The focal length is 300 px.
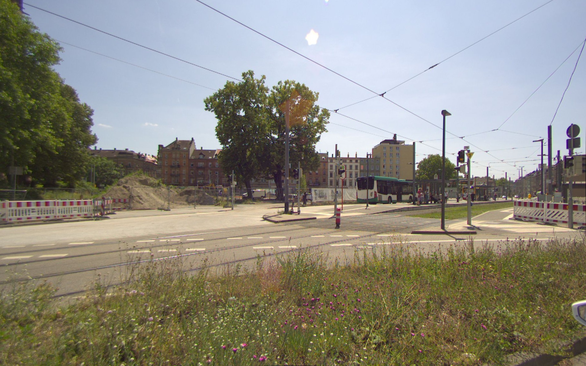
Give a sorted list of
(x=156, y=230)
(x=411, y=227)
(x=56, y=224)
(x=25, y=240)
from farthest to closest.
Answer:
(x=56, y=224) > (x=411, y=227) > (x=156, y=230) > (x=25, y=240)

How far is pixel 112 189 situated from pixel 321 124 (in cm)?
3808

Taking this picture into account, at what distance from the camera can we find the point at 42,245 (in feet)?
25.9

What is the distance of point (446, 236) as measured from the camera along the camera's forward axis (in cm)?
977

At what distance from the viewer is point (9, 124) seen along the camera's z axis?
80.4 feet

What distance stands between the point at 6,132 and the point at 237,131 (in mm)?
26736

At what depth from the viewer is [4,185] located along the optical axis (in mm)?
29191

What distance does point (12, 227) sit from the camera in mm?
12694

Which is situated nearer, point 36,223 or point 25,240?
point 25,240

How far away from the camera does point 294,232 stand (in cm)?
1069

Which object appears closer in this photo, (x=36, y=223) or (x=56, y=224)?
(x=56, y=224)

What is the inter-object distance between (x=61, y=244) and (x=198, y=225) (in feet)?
16.8

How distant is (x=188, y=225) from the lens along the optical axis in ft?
41.8

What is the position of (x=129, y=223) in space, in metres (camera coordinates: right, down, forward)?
(-7.64, 1.69, 13.83)

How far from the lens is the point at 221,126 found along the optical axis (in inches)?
1944

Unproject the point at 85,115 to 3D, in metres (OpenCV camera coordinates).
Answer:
(-26.88, -8.62, 38.39)

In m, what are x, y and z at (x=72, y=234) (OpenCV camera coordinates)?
(-7.34, 1.56, 9.89)

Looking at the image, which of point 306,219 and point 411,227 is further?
point 306,219

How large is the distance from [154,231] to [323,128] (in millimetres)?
46492

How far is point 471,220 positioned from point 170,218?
1579 centimetres

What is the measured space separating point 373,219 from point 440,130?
564cm

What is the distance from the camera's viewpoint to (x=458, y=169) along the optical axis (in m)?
14.8

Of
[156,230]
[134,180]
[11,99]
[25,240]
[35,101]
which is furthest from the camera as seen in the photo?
[134,180]
